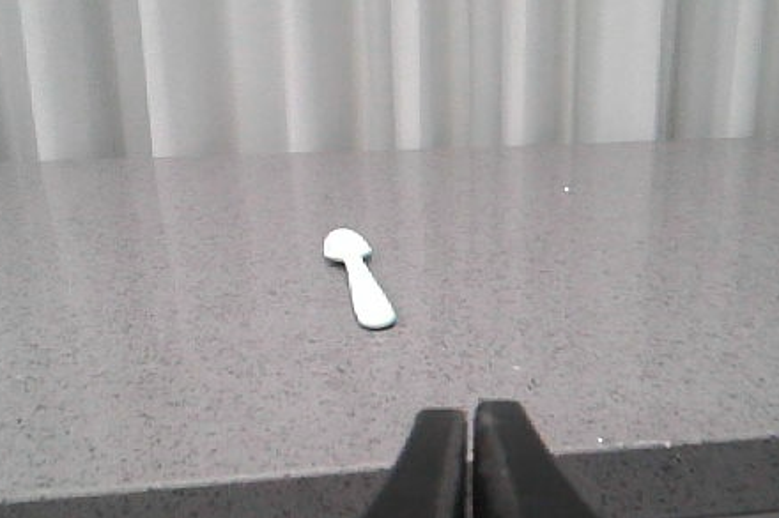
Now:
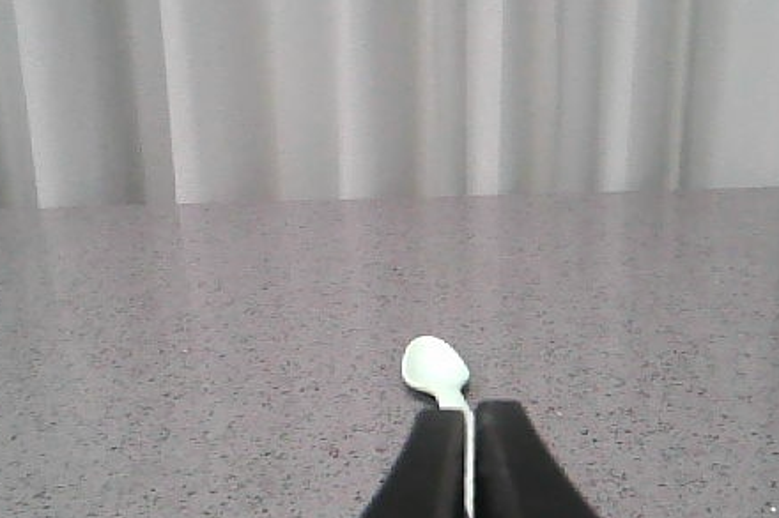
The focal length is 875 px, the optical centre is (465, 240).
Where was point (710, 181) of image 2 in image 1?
[594, 137]
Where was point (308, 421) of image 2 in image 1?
[255, 279]
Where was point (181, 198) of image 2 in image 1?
[156, 152]
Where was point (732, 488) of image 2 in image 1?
[532, 304]
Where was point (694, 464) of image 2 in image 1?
[512, 294]
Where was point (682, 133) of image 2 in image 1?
[572, 99]
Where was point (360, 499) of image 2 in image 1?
[286, 313]
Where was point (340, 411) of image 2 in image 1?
[277, 273]
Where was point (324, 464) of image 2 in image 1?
[264, 298]
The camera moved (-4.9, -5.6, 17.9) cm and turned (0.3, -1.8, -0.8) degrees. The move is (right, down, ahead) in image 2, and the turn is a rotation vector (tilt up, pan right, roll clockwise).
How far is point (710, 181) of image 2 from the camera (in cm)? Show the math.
In image 1: (594, 137)
Lens distortion: small
With the camera's turn undone = (594, 137) rotated by (-0.3, 1.8, 0.8) degrees = (624, 143)
Shift in x = 624 - 710 = -86 px
Pixels from centre = 624 - 465 = 159 px
Depth = (focal length * move right - pixels from centre * move ahead) / shift = (875 * (-4.9) - 159 * 17.9) / (-86) = (-4287.5 - 2846.1) / (-86) = -7133.6 / (-86) = 82.9 cm
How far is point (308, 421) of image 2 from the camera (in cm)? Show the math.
In image 1: (255, 279)
Lens distortion: small
With the camera's turn undone = (255, 279) rotated by (-0.3, 1.8, 0.8) degrees = (283, 281)
Shift in y = 281 - 421 = -140 px
Pixels from centre = 281 - 240 = 41 px
Depth = (focal length * move down - pixels from centre * move ahead) / shift = (875 * (-5.6) - 41 * 17.9) / (-140) = (-4900 - 733.9) / (-140) = -5633.9 / (-140) = 40.2 cm
